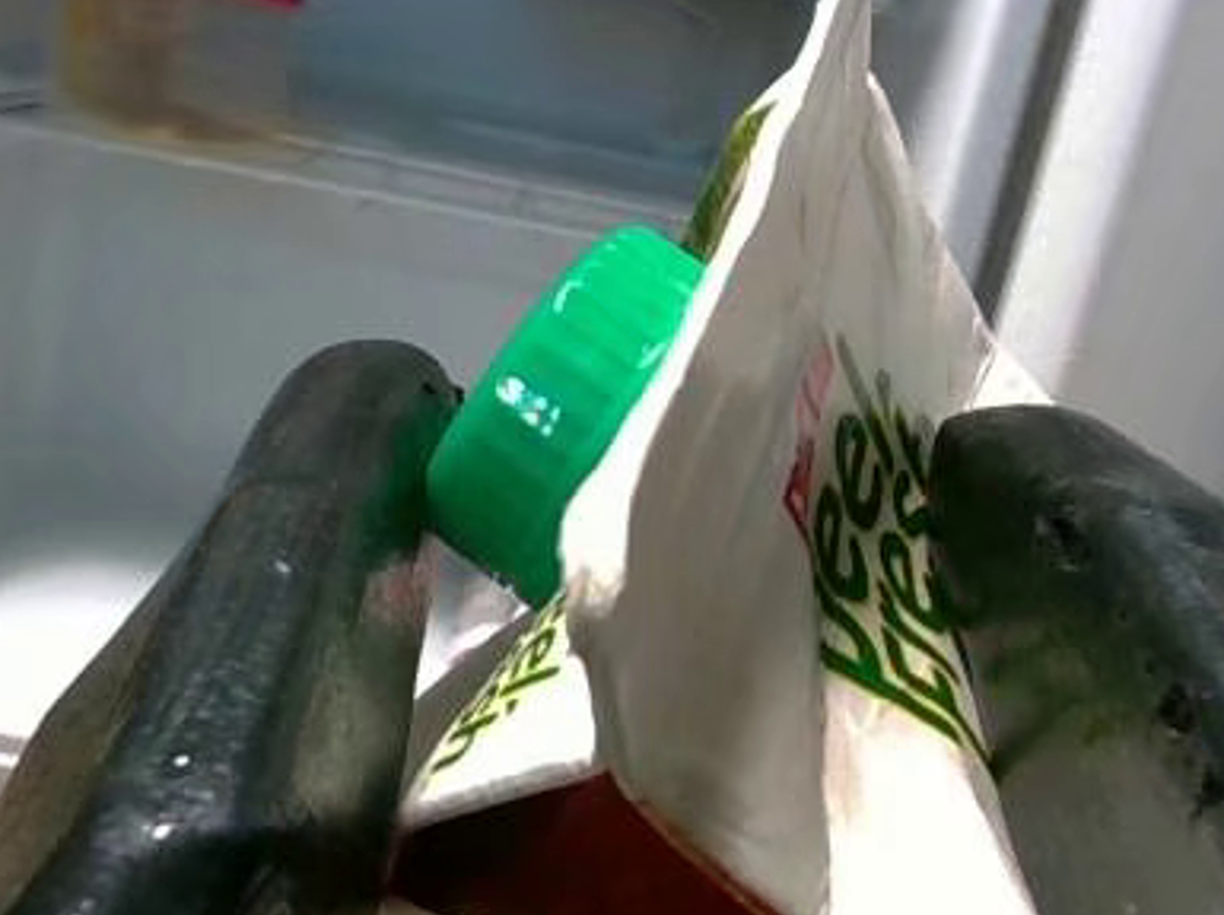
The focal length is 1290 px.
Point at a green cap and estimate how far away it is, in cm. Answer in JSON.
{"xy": [551, 398], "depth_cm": 8.6}
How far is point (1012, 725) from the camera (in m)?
0.082
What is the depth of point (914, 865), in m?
0.075
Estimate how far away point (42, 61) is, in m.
0.521
